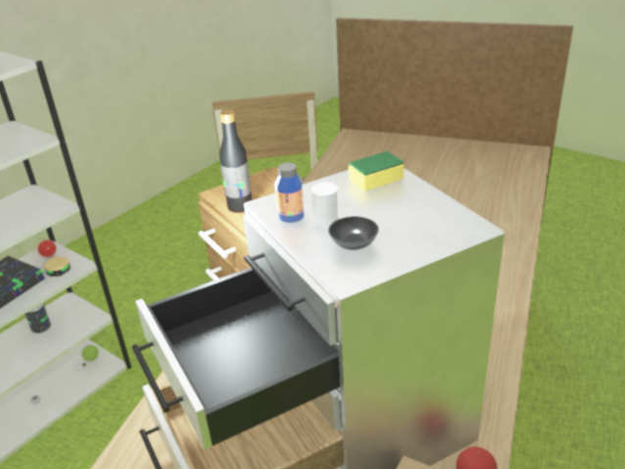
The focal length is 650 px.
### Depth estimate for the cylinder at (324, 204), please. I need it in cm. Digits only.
108.5

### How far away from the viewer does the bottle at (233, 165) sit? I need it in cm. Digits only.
142.8

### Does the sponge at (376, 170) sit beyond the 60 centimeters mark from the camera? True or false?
true

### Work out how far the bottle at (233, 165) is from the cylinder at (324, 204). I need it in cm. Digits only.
40.5

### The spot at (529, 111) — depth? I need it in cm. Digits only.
240.0

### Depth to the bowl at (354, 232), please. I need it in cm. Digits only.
108.4

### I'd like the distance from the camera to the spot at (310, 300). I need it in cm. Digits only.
102.2

